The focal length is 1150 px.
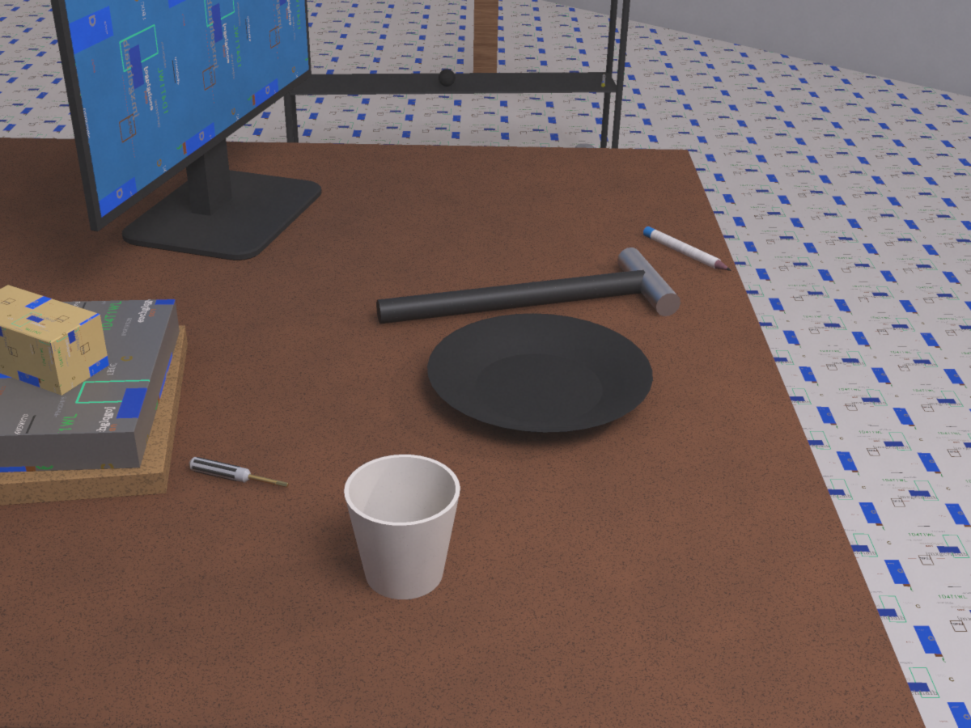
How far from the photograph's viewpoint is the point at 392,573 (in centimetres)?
80.8

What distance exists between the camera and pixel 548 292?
1.19 meters

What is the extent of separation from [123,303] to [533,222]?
0.51 m

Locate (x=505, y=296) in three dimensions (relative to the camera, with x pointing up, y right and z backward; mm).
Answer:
(69, 20, -1180)

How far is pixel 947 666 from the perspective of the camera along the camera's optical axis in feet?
5.53

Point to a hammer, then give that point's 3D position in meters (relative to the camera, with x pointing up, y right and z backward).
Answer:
(538, 294), at (0.072, 0.055, -1.188)

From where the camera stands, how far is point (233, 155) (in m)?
1.55

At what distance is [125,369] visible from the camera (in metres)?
0.97

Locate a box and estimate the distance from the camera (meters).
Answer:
[48,340], 0.913 meters

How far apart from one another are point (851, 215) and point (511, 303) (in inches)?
83.67

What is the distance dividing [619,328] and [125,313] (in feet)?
1.57

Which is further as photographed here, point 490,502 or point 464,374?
point 464,374

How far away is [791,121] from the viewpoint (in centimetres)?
367.9

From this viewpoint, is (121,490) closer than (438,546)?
No

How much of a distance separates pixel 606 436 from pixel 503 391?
0.11 metres

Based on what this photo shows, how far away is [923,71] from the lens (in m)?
4.00

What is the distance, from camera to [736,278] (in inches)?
49.89

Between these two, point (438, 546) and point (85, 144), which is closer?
point (438, 546)

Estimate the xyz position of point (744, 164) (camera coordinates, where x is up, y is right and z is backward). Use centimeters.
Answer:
(58.0, 75.4, -335.7)
